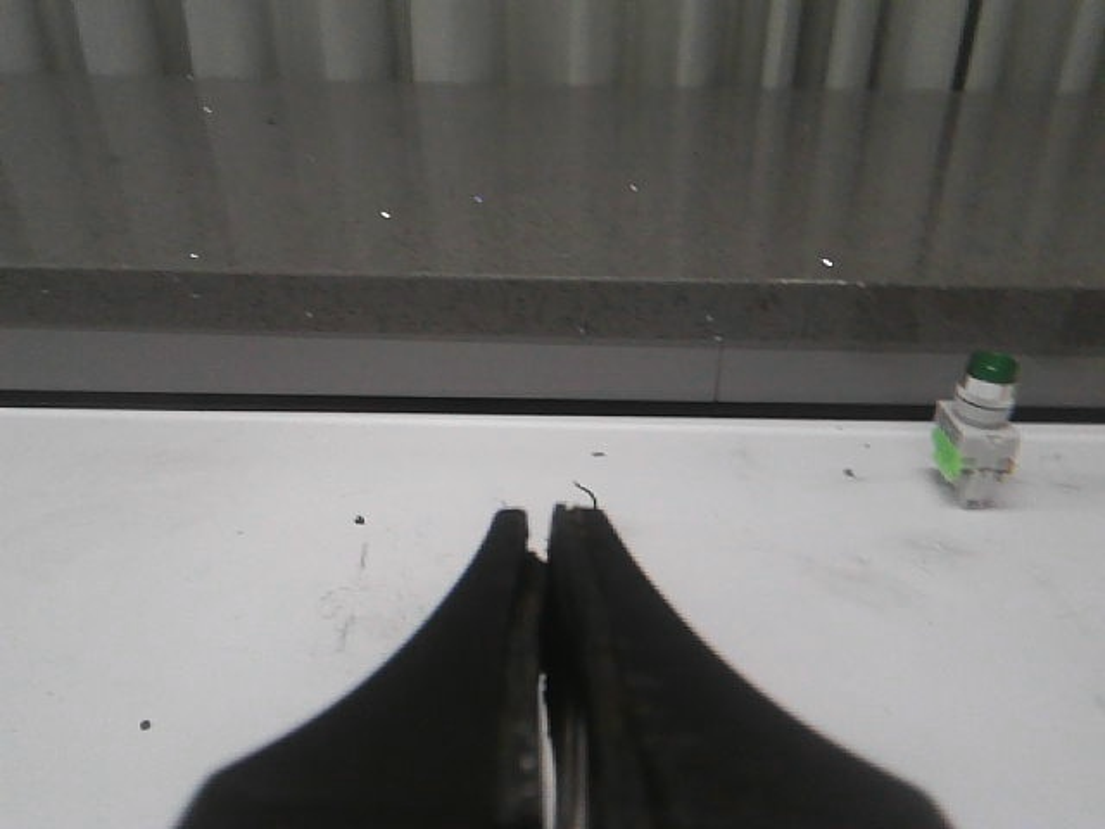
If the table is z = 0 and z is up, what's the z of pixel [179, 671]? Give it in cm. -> 0 cm
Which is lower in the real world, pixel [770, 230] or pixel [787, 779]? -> pixel [770, 230]
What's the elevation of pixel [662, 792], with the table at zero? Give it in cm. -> 23 cm
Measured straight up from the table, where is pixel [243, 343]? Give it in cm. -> 4 cm
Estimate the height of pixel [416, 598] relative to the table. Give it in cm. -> 0 cm
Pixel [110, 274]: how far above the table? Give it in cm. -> 9 cm
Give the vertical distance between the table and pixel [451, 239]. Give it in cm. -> 10 cm
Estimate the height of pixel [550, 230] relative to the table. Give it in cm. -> 9 cm
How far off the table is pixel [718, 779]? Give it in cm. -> 23 cm
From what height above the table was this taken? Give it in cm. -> 28 cm
